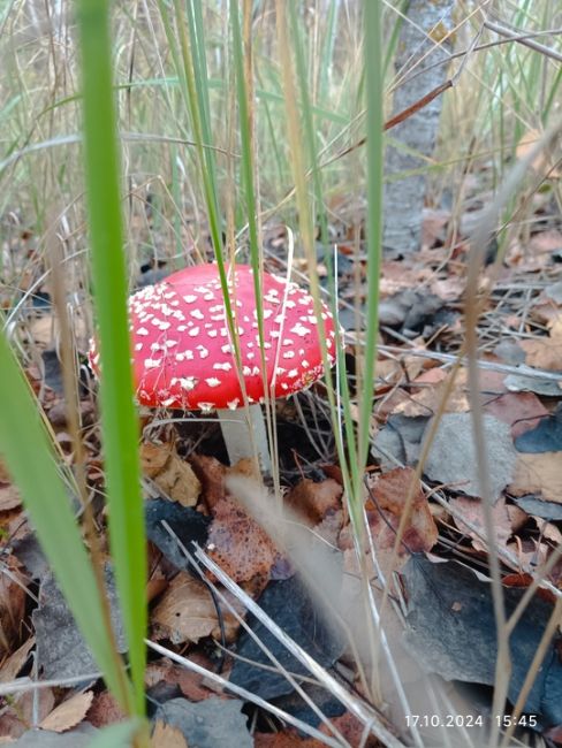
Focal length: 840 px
deeper of the mushroom stem @ (x=245, y=435) and the fly agaric mushroom @ (x=209, y=349): The mushroom stem
camera range to the dry brown leaf @ (x=392, y=516): 39.6 cm
the point at (x=408, y=445) depth value: 43.5 cm
the point at (x=287, y=634) z-depth: 34.9 cm
distance from camera to the point at (x=303, y=609): 35.8 cm
